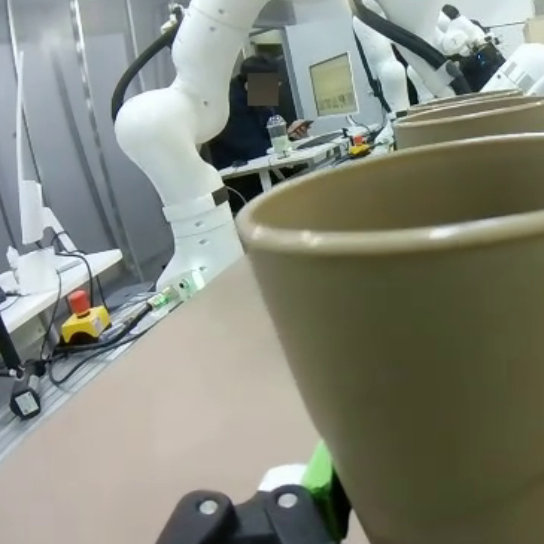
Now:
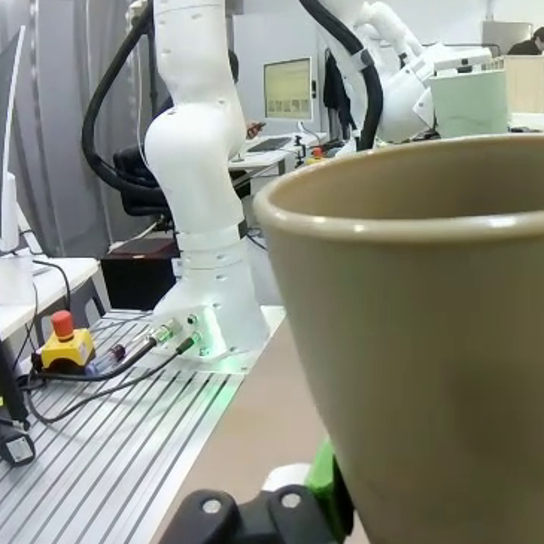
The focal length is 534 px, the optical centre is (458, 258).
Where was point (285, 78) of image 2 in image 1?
[330, 75]
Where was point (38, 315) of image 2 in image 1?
[61, 298]
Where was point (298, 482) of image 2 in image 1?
on the gripper
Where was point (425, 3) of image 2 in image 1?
out of view
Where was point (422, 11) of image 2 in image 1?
out of view
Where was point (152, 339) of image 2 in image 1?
[148, 304]
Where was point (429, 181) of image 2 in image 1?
moved
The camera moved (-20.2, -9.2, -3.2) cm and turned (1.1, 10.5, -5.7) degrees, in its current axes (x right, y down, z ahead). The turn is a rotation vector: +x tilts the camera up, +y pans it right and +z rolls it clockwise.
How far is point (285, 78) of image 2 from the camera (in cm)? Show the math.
Same point in image 1: (330, 75)
Lens distortion: too large to triangulate
Estimated depth ≈ 311.6 cm
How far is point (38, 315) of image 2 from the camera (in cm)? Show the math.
Same point in image 1: (61, 298)
Lens distortion: too large to triangulate
Estimated depth ≈ 73.7 cm
